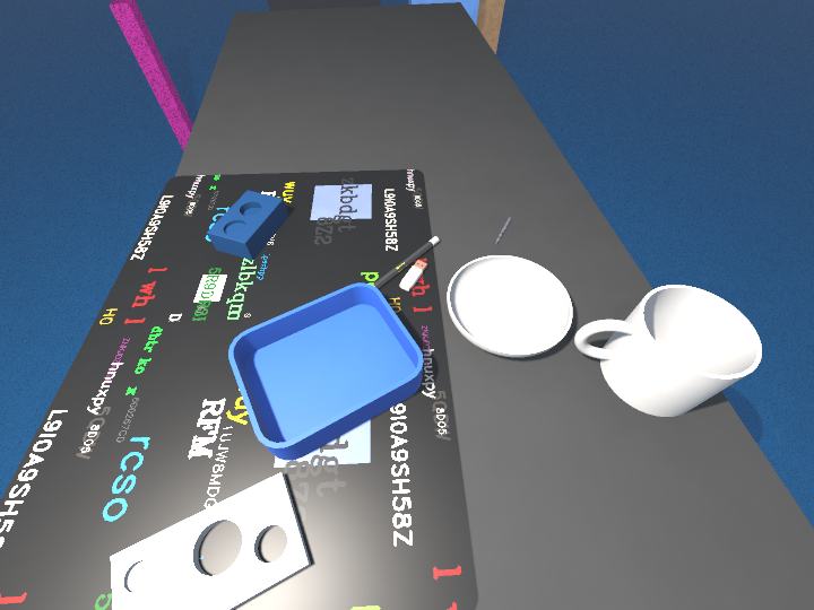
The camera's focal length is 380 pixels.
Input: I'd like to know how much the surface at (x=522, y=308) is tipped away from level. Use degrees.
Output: 0
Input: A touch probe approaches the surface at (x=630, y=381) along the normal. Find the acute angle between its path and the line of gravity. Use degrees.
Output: 90
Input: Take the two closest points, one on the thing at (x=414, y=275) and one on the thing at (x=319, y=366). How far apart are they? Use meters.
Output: 0.03
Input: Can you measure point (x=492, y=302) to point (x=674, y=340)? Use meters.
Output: 0.17
